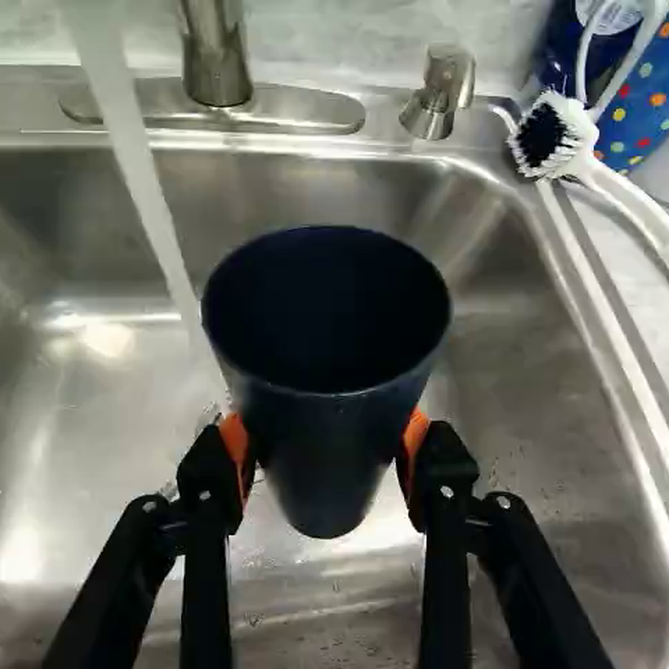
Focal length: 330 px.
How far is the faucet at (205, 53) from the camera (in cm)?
24.0
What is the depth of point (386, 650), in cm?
26.5
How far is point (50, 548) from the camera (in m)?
0.324
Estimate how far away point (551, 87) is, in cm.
32.8
